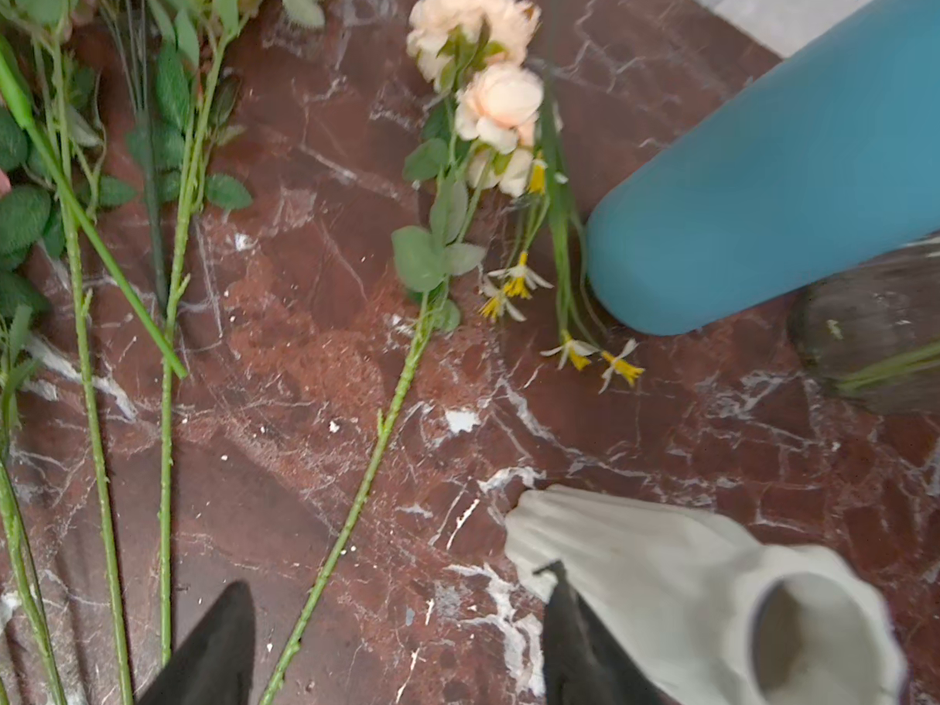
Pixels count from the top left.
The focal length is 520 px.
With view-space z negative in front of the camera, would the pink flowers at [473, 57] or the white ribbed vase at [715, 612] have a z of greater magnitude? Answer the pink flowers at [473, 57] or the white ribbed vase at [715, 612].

the pink flowers

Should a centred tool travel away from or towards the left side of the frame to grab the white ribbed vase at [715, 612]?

away from

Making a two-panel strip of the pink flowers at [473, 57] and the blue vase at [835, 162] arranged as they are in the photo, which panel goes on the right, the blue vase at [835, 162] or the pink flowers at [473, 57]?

the blue vase

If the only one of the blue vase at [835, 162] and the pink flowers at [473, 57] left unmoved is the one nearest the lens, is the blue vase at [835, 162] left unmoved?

yes

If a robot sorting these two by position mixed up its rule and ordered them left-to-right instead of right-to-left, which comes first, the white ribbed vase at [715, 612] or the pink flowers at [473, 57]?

the pink flowers

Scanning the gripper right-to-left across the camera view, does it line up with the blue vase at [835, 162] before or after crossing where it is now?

before

